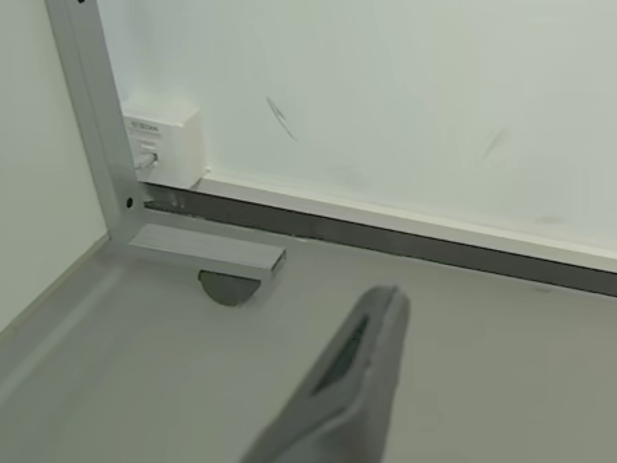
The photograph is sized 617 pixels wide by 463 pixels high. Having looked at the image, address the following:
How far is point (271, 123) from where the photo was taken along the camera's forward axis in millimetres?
841

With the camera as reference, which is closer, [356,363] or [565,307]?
[356,363]

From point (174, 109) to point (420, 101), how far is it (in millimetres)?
297

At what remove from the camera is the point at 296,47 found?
76.9 cm

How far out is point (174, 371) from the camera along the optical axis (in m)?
0.745

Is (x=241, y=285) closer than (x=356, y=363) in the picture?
No

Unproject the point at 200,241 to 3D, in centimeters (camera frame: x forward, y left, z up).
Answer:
(79.7, 11.3, -1.2)

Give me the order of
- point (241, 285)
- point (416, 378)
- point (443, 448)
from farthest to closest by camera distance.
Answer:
point (241, 285) > point (416, 378) > point (443, 448)

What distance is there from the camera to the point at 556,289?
0.797m

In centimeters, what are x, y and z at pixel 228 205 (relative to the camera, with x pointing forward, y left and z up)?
(91.6, 9.6, 3.3)

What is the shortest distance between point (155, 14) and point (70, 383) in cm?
40.5

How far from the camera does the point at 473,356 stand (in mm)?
720

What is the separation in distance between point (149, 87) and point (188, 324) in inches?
11.44

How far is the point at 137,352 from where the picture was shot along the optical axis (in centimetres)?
76.8

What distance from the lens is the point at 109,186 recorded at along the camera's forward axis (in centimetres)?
76.4

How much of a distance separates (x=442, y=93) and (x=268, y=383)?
364 millimetres

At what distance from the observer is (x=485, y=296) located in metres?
0.799

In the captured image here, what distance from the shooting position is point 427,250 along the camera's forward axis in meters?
0.852

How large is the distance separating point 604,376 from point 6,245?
1.952 ft

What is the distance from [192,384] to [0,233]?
8.61 inches

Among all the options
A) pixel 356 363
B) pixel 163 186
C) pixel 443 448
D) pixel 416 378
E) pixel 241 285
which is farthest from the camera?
pixel 163 186

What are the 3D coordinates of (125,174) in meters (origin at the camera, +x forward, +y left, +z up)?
(0.772, 0.181, 0.059)

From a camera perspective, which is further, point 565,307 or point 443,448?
point 565,307
